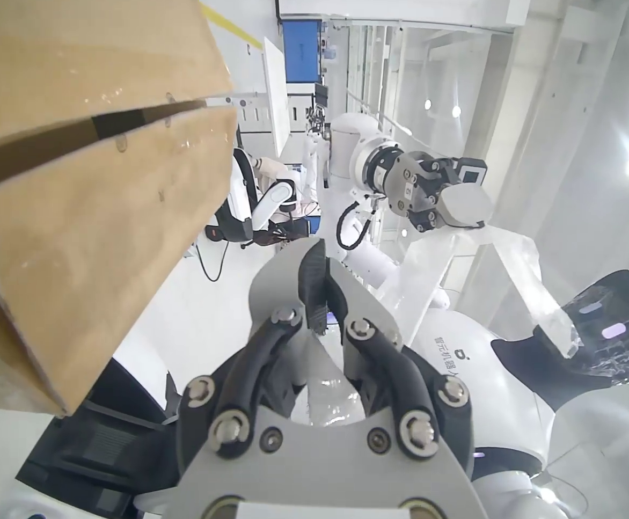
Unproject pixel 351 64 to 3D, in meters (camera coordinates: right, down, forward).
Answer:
(0.758, -4.102, 5.208)

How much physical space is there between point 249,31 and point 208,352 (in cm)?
368.5

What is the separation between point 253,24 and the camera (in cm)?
319.0

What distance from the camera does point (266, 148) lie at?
109.36 inches

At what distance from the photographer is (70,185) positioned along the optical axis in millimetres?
102

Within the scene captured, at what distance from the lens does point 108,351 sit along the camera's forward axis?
5.81 inches

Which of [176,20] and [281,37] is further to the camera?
[281,37]

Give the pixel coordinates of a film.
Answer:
(511, 266)

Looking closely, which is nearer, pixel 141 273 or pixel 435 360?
pixel 141 273

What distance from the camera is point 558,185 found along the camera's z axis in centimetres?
383.6

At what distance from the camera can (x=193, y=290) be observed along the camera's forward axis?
80.84 inches

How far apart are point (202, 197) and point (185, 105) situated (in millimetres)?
85

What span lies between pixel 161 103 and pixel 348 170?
26.7 centimetres

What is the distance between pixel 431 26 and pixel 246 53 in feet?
10.33

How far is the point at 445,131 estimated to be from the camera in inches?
199.30

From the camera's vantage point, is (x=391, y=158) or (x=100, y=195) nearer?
(x=100, y=195)

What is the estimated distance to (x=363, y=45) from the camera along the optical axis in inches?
195.72

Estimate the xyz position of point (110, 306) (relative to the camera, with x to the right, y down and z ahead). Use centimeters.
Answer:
(-11.5, 2.6, 14.4)
